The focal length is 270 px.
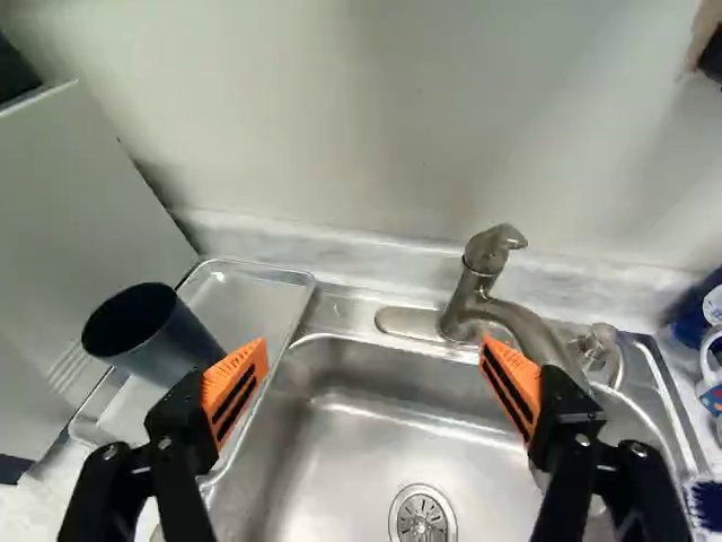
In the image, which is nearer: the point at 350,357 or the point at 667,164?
the point at 667,164

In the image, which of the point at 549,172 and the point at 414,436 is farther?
the point at 414,436

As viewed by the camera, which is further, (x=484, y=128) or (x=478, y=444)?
(x=478, y=444)

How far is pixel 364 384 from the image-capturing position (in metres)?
0.533

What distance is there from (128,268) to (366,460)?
1.654 feet

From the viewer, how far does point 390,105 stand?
12.19 inches

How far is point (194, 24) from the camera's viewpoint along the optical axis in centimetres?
28.7

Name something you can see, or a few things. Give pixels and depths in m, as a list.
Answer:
- tray (254, 297): 0.493 m

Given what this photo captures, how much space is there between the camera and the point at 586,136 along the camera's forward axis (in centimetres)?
29.1

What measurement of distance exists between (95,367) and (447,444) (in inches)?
22.67

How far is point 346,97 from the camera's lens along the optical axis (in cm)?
31.3

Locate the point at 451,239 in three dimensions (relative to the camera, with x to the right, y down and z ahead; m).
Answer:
(0.129, -0.067, 0.436)

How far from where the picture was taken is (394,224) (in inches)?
17.23

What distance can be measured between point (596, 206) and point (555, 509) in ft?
1.288

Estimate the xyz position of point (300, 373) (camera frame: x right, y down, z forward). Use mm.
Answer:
(-126, 162, 479)

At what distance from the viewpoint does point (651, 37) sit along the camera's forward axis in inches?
8.70

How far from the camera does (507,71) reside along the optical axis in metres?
0.265

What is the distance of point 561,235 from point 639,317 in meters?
0.206
